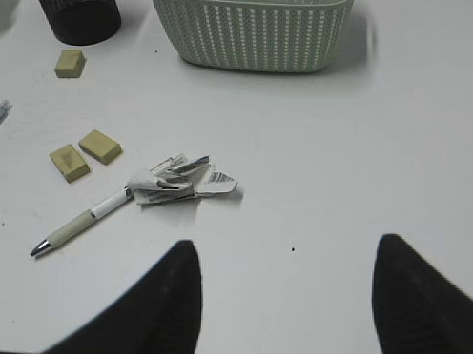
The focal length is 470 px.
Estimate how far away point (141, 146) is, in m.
0.45
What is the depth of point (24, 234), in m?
0.39
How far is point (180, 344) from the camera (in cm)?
10.0
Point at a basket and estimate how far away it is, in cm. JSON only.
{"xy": [254, 13], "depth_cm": 44.0}
